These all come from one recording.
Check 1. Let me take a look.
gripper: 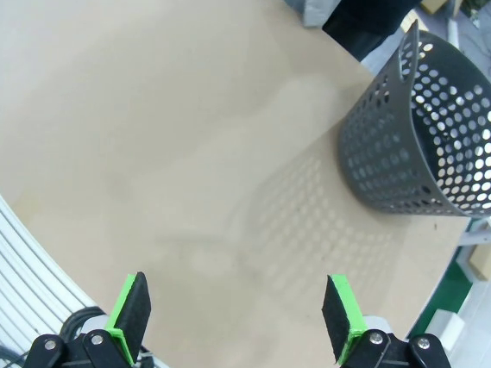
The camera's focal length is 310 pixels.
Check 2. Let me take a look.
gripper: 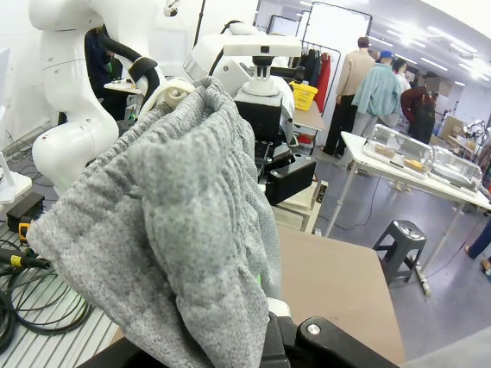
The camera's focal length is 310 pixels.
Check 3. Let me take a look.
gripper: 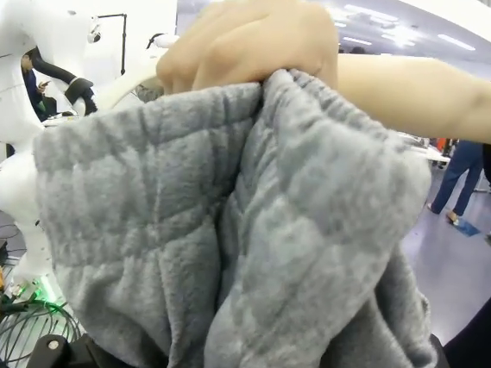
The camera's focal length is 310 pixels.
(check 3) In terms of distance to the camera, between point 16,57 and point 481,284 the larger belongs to point 481,284.
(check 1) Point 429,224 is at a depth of 49.9 centimetres.
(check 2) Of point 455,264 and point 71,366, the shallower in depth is point 71,366.
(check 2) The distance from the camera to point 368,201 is 333.2 centimetres.
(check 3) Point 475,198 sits 363.6 centimetres from the camera.
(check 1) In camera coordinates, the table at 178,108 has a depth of 44.4 centimetres.
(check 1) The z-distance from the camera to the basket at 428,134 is 48.8 centimetres.
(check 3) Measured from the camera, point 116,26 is 210.7 centimetres away.
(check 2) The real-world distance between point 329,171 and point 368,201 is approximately 69.7 centimetres.
